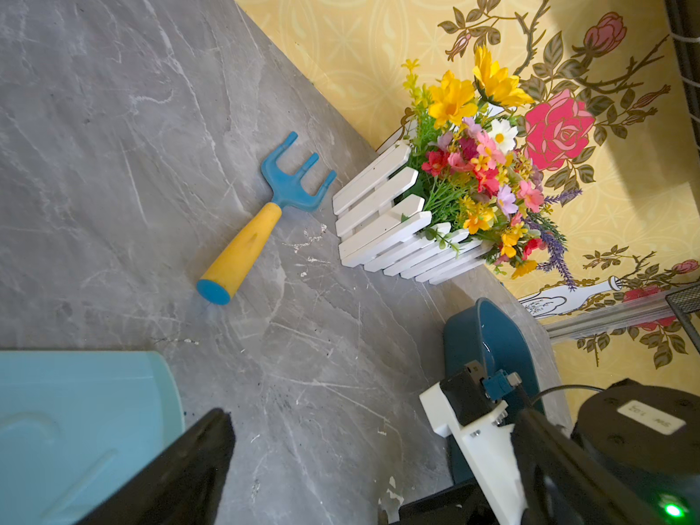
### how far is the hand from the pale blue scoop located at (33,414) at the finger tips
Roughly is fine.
17 centimeters

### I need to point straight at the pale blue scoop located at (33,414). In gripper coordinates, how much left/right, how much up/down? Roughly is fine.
16 centimeters left, 4 centimeters down

